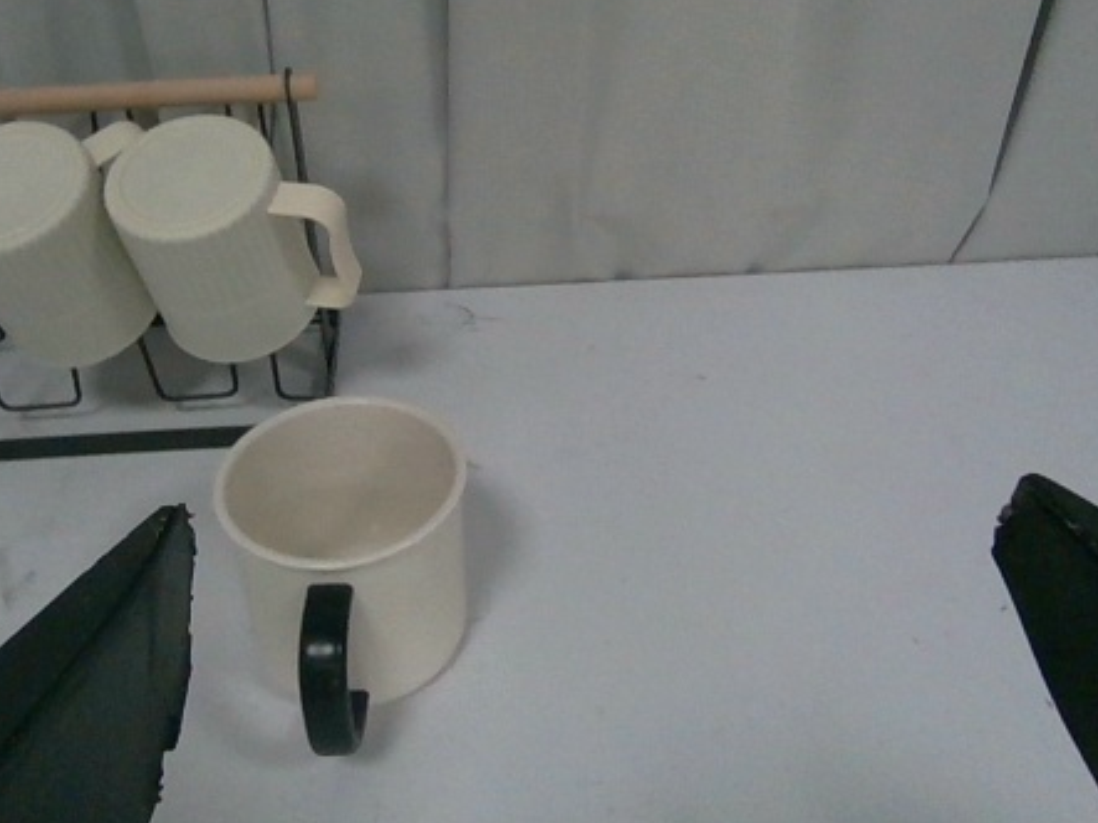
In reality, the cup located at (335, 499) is 8.3 cm wide.
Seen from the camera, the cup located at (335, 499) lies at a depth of 43.6 cm.
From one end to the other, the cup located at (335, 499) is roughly 12.0 cm.
